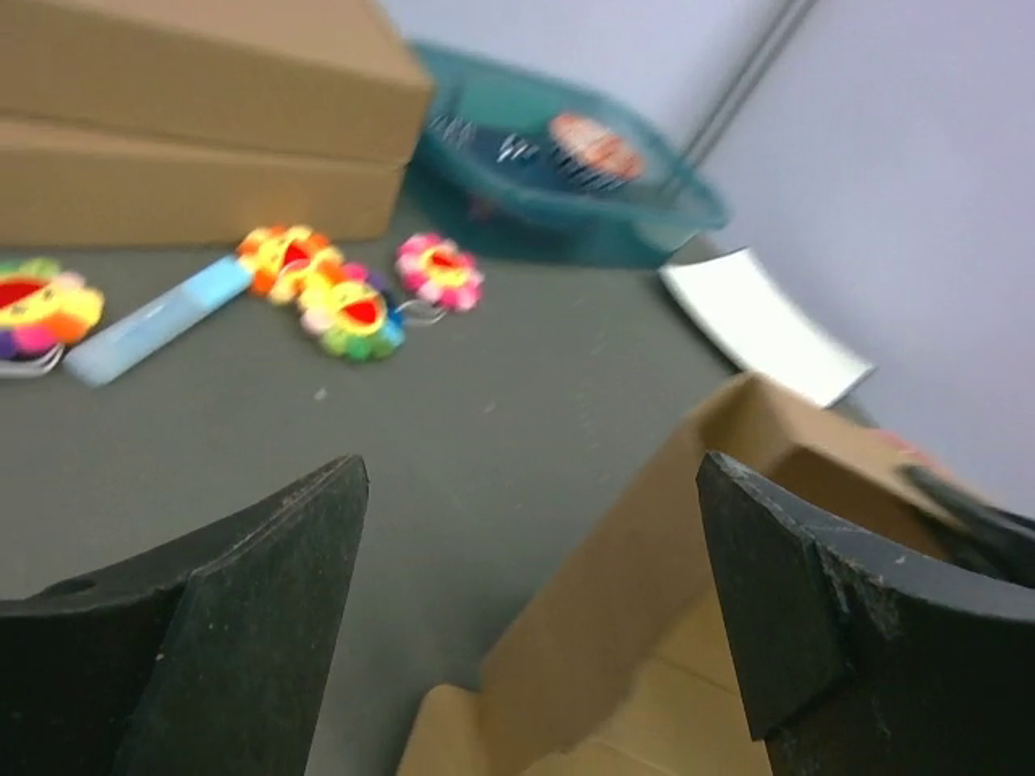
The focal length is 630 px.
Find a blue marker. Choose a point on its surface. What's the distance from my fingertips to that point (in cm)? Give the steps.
Where the fingertips would meet: pixel (529, 470), depth ≈ 14.9 cm
Blue marker: pixel (114, 351), depth ≈ 31.7 cm
Ahead = object depth - fingertip depth = 31.7 - 14.9 = 16.8 cm
Right of the fingertips ≈ -21.0 cm
Down from the fingertips ≈ -3.8 cm
Straight-line distance = √(ahead² + right² + down²) = √(16.8² + (-21.0)² + (-3.8)²) = 27.2 cm
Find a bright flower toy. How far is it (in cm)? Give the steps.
Location: (437, 270)
Opposite edges: (398, 253), (481, 290)
Apparent size = √((481 - 398)² + (290 - 253)²) = 91 px
Real size ≈ 7.0 cm
Distance from the camera = focal length × real size / apparent size = 630 × 7.0 / 91 = 48.5 cm
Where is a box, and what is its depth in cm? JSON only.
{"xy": [608, 679], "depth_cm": 21.2}
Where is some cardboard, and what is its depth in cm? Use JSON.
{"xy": [288, 76], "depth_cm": 37.5}
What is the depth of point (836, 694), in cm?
8.2
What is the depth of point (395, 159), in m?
0.455
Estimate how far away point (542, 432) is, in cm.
44.2
